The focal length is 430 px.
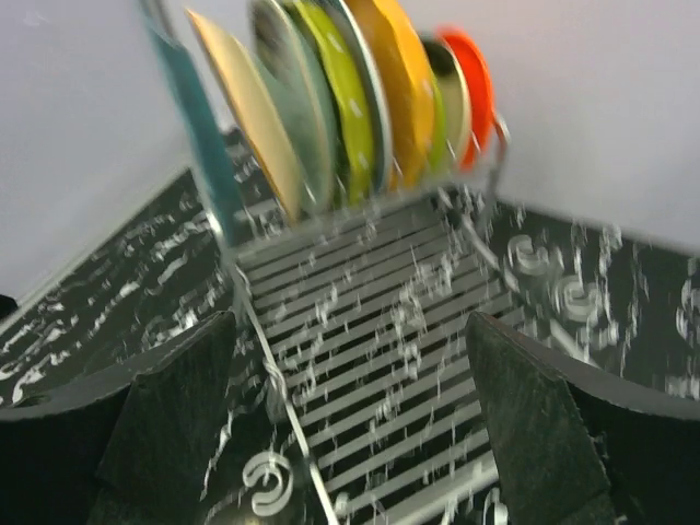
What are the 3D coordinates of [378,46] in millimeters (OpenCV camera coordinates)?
(19, -173, 334)

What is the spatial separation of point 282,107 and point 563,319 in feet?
1.435

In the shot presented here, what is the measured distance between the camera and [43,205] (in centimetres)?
67.5

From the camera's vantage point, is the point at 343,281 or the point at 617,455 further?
the point at 343,281

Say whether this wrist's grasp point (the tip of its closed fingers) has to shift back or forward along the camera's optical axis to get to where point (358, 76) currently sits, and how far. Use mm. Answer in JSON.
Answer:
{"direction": "forward", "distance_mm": 181}

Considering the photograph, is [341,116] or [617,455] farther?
[341,116]

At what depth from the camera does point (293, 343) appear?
1.829 ft

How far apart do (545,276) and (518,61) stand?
28.2 cm

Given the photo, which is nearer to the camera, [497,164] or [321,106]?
[321,106]

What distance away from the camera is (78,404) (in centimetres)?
7.1

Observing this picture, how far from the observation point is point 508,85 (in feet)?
1.824

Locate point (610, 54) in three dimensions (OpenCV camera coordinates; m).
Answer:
(0.288, -0.240, 0.476)

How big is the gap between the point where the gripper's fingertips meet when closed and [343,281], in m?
0.465

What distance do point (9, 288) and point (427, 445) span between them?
67.2 centimetres

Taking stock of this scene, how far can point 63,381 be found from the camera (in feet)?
1.787

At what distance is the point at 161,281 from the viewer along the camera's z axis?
637 mm

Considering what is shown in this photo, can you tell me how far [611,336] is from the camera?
0.533 m

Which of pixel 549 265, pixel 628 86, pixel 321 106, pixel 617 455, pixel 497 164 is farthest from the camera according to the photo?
pixel 549 265

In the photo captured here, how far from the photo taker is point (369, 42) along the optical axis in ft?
1.113

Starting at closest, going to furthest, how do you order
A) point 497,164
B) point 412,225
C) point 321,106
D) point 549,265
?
point 321,106
point 497,164
point 549,265
point 412,225

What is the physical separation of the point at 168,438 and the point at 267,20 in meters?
0.373

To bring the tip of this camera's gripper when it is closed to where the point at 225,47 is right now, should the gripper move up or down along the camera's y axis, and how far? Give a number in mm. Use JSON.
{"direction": "up", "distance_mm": 176}

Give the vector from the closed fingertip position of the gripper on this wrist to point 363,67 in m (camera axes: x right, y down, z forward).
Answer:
(0.009, -0.171, 0.174)

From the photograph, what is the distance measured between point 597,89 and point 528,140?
10.8 centimetres

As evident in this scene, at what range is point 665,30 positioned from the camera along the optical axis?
1.438ft

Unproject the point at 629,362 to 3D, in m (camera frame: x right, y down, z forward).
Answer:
(0.331, 0.115, 0.510)

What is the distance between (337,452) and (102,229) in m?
0.555
